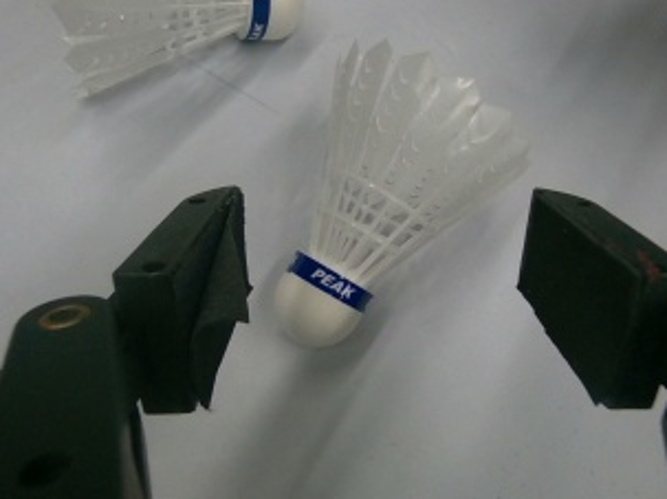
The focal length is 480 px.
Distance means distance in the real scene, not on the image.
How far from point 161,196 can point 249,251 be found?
0.138 feet

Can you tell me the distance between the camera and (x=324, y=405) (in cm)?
18.2

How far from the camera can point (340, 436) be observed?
0.178 metres

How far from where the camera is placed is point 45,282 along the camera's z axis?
16.4cm

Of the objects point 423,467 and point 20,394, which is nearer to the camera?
point 20,394

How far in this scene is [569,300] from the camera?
9.6 centimetres

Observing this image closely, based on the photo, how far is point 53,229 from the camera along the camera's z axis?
17.5cm

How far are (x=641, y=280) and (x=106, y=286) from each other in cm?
16.2

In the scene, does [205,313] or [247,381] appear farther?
[247,381]

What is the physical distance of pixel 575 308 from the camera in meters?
0.094

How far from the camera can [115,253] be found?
7.05 inches

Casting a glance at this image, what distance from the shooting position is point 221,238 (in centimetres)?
10.2

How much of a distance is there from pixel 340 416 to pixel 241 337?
4.8 centimetres

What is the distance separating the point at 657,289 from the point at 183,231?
0.274 ft

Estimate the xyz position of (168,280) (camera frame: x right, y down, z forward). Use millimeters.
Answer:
(-26, 5, 77)

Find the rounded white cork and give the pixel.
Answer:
(315, 308)

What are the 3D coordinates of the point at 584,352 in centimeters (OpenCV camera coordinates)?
(5.0, 2.1, 9.2)
